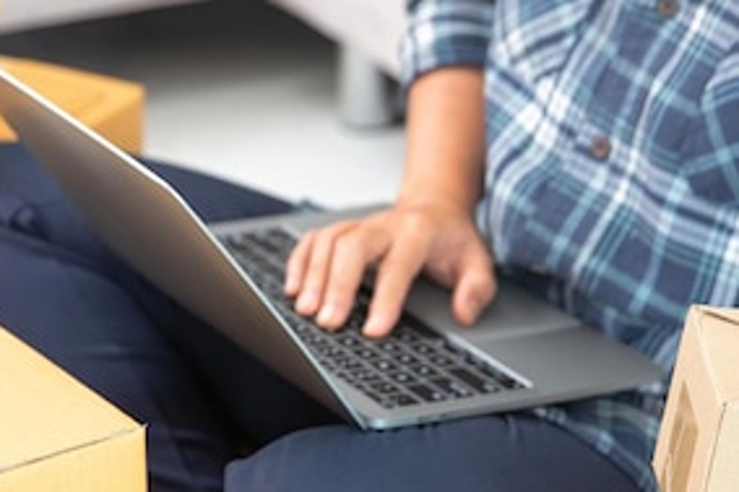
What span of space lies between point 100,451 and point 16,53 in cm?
126

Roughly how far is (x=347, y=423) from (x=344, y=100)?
951mm

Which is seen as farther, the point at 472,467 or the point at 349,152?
the point at 349,152

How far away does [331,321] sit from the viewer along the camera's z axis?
1.23m

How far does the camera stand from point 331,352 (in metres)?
1.21

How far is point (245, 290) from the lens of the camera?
3.52 feet

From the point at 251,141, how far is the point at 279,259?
76 cm

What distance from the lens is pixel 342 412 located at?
45.3 inches

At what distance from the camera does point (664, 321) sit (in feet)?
3.97

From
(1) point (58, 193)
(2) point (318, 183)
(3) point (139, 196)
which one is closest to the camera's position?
(3) point (139, 196)

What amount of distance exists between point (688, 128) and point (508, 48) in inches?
6.6

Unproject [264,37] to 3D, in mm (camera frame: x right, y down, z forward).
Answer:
(-115, -228, 2336)

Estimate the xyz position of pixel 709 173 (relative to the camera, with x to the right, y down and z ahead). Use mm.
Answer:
(190, -41, 1184)

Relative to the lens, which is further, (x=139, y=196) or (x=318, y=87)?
(x=318, y=87)

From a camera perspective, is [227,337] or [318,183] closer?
[227,337]

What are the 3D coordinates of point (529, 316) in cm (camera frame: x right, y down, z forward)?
(10, 4, 126)

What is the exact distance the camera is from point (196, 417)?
4.24ft

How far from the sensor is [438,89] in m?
1.39

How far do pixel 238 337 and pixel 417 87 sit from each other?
10.5 inches

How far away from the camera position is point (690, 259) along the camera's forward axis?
1193 millimetres

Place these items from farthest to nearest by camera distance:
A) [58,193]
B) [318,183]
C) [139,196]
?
[318,183] → [58,193] → [139,196]

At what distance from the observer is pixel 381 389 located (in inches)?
46.3

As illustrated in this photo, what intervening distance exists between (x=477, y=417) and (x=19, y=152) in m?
0.45
